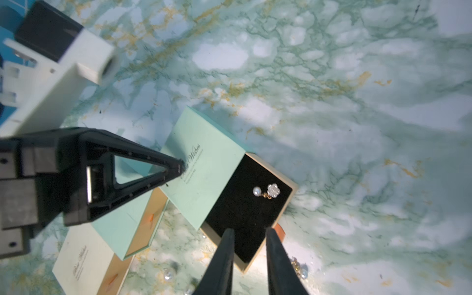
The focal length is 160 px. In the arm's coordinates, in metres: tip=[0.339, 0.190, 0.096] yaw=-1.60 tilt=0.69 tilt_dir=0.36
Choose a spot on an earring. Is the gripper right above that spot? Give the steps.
Earring: at (272, 193)
Going straight down, the gripper lands at: (246, 238)
Gap right in the picture ≈ 0.007 m
Gap up in the picture ≈ 0.019 m
Picture right, in the arm's axes = (cos(yaw), sin(yaw)) = (cos(-1.60), sin(-1.60)) = (-0.029, -1.000)
Picture up, in the arm's axes = (-sin(yaw), cos(yaw)) = (1.000, -0.029)
Move = gap right × picture right + gap up × picture up = 0.007 × (-0.029, -1.000) + 0.019 × (1.000, -0.029) = (0.019, -0.008) m
Goal = tip + move = (0.339, 0.190) + (0.019, -0.008) = (0.358, 0.182) m
Distance to move = √(0.019² + (-0.008)²) = 0.021 m
Lined up (within 0.02 m)? 0.021 ≥ 0.02, so no
